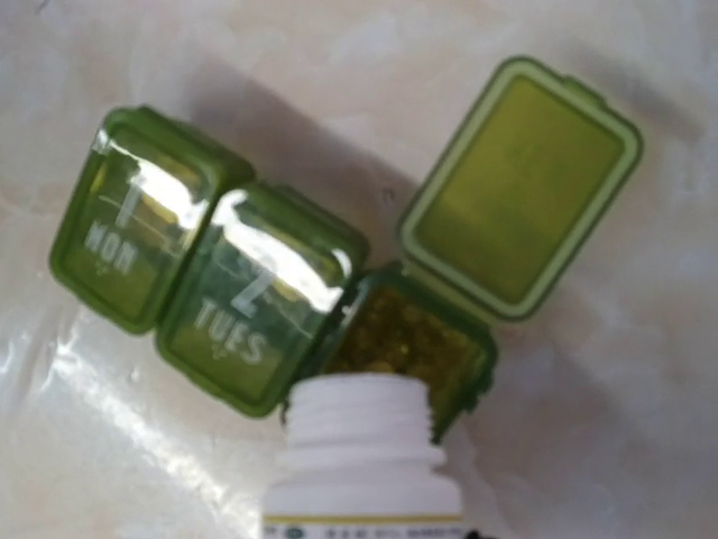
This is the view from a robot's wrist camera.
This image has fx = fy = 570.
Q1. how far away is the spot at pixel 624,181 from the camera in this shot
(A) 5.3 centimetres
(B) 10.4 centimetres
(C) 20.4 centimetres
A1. B

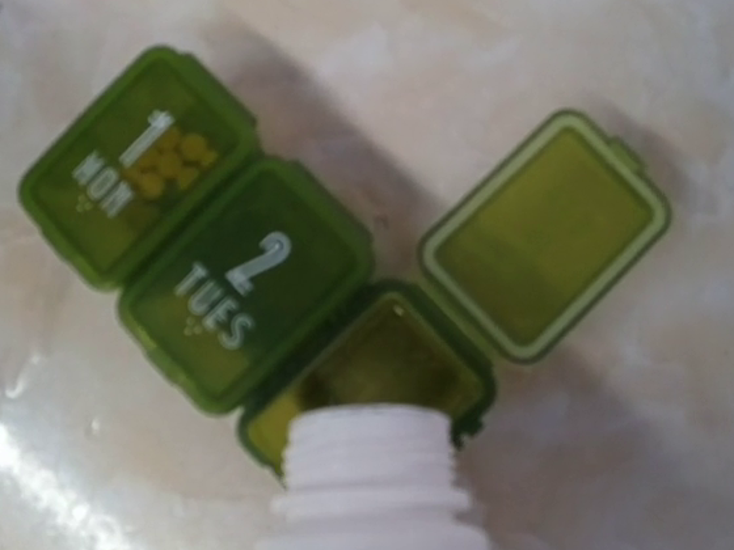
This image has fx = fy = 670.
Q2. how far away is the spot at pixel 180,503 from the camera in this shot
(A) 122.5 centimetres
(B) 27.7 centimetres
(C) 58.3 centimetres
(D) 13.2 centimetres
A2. D

